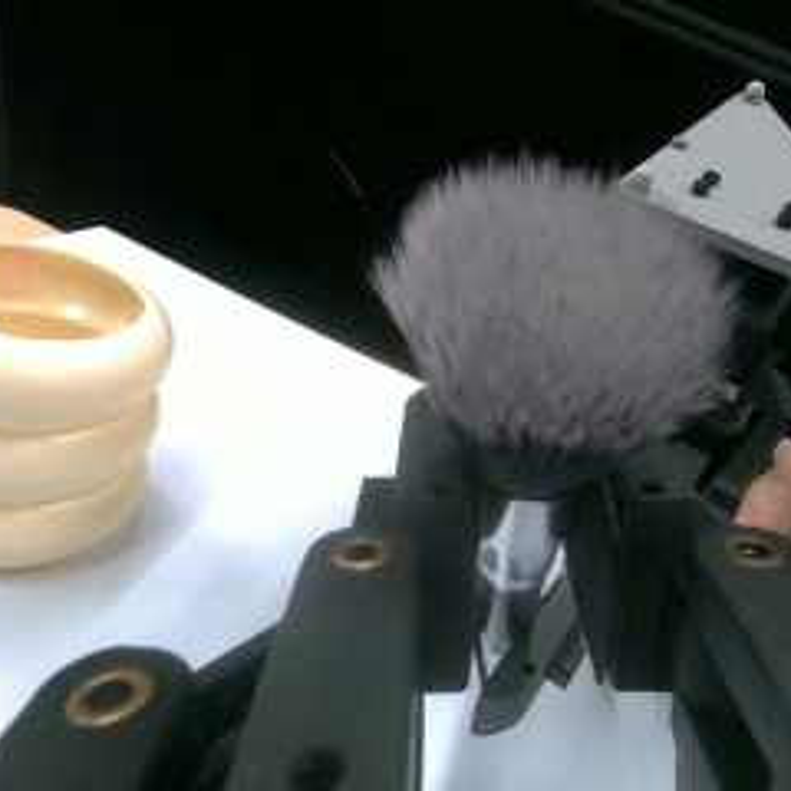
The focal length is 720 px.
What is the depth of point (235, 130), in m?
1.018
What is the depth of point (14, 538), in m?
0.259
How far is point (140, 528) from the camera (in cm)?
31.3
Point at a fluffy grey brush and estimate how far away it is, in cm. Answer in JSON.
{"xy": [558, 298], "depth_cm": 7.9}
